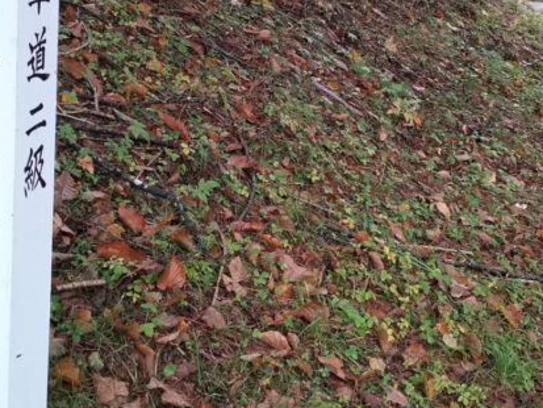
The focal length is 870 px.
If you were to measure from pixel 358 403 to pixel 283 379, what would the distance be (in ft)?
1.03

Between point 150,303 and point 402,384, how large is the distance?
3.57ft

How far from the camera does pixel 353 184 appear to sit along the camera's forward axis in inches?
200

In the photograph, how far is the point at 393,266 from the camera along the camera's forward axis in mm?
4432

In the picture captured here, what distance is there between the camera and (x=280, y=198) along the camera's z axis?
4501mm

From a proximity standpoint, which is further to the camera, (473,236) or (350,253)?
(473,236)

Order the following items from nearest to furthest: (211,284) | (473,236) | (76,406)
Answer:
(76,406) → (211,284) → (473,236)

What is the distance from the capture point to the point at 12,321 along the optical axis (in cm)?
231

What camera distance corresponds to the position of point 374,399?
3512 millimetres

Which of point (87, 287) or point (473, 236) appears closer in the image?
point (87, 287)

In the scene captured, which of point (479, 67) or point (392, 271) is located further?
point (479, 67)

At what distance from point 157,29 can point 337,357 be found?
2.67 m

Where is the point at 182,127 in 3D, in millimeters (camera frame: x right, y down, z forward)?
(-457, -403, 4519)

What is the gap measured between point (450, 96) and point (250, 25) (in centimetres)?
211

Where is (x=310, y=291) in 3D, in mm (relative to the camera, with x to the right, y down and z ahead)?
(182, 383, 3942)

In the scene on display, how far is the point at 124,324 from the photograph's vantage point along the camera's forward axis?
10.9 ft

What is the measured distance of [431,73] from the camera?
782 centimetres

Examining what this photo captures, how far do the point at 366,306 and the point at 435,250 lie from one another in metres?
0.90

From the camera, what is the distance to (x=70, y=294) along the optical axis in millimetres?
3371

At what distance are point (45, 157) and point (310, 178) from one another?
8.52 ft

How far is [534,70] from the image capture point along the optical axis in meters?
9.65

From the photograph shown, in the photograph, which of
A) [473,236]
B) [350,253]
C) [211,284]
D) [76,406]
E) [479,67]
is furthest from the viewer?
[479,67]

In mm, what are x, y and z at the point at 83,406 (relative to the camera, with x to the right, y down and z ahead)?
(-611, 654, 3013)
